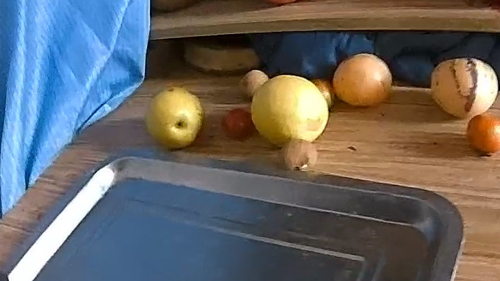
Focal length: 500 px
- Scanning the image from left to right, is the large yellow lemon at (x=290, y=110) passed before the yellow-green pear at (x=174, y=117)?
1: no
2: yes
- 1
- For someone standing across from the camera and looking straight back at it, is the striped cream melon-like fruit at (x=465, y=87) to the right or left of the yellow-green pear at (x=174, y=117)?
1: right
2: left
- 2
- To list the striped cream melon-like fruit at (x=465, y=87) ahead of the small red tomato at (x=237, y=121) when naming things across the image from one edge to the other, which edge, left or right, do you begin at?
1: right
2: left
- 1
